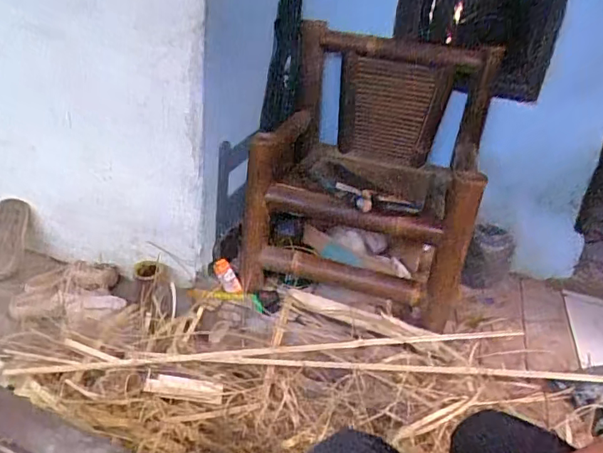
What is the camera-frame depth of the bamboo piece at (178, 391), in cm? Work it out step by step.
Edge pixels: (144, 382), (223, 394)
Real size across the view ≈ 16.9 cm
Apparent size = √((223 - 144)² + (394 - 382)²) = 80 px
Focal length ≈ 500 px
Depth = focal length · real size / apparent size = 500 · 16.9 / 80 = 105.6 cm
